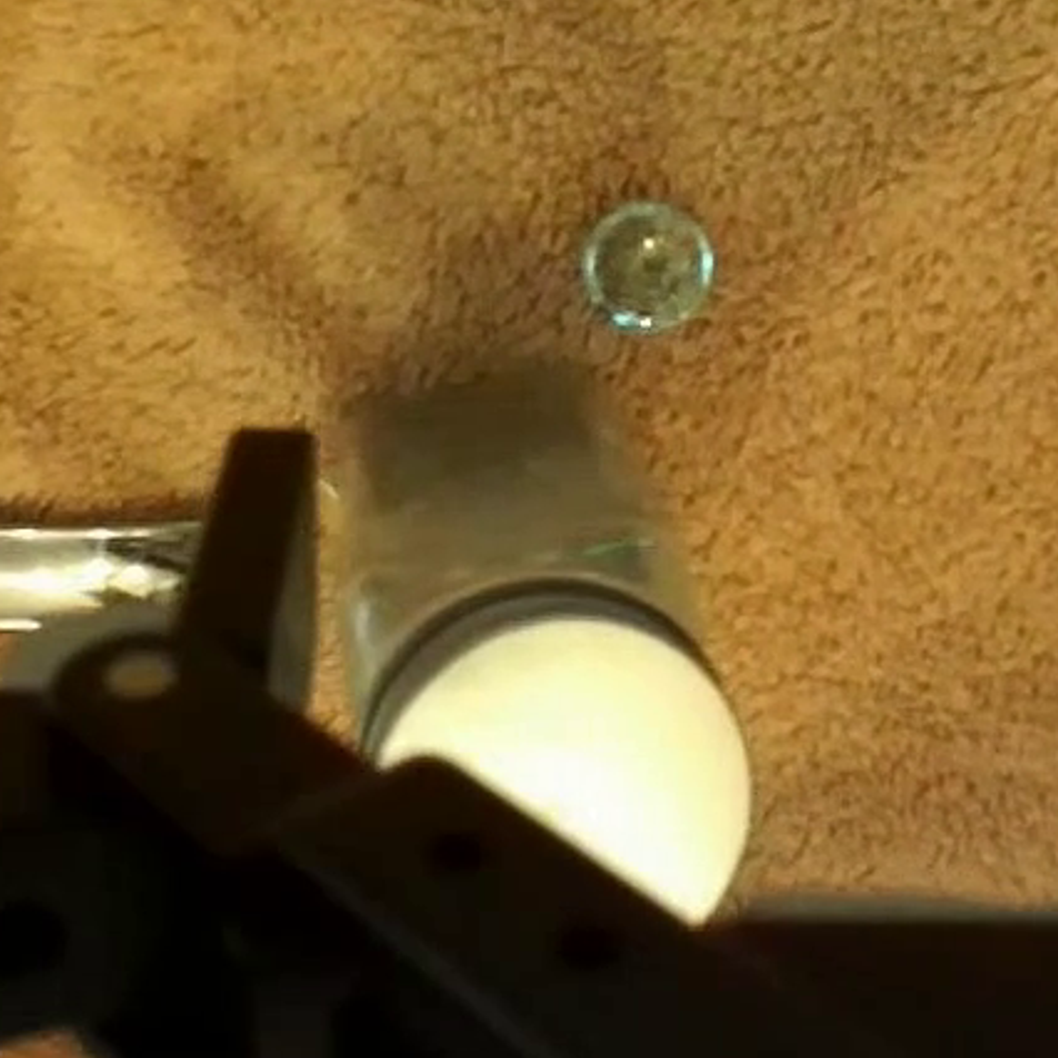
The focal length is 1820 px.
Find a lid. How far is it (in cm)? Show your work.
Location: (567, 701)
Endpoints: (424, 643), (748, 811)
Apparent size = √((748 − 424)² + (811 − 643)²) = 365 px
True size ≈ 4.0 cm
Depth = focal length × true size ÷ apparent size = 1820 × 4.0 ÷ 365 = 19.9 cm
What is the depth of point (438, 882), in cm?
8.8
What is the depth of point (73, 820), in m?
0.11
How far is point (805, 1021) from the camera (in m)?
0.08
